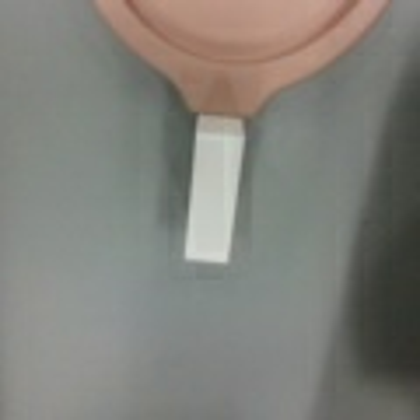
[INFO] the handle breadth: 2 centimetres
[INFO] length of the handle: 6 centimetres
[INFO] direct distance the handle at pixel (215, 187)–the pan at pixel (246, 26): 7 centimetres
